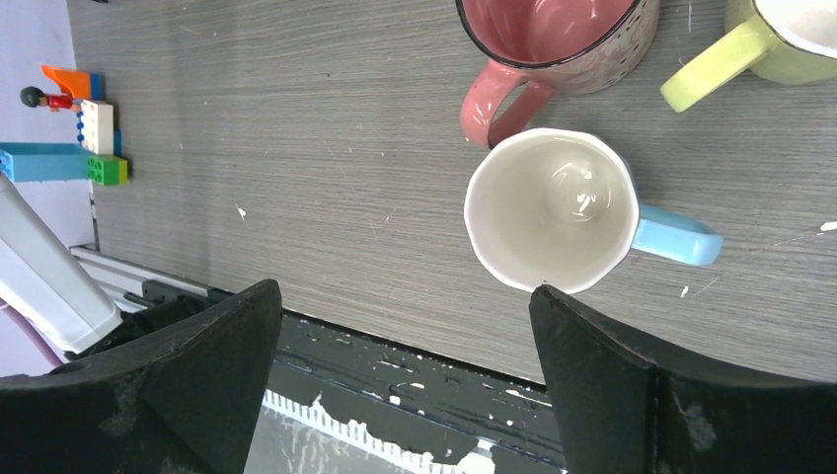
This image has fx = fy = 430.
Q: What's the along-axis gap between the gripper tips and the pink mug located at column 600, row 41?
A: Looks like 9.3 centimetres.
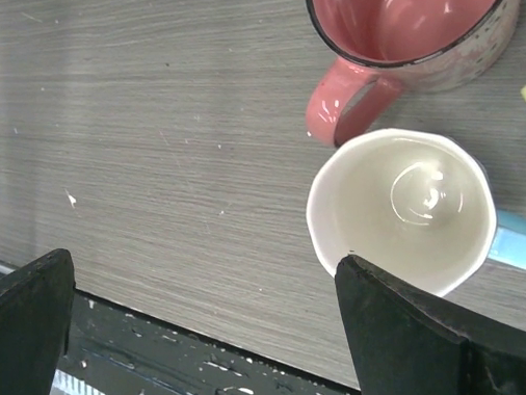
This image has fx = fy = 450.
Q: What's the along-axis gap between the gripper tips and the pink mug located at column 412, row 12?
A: Looks like 19.7 centimetres.
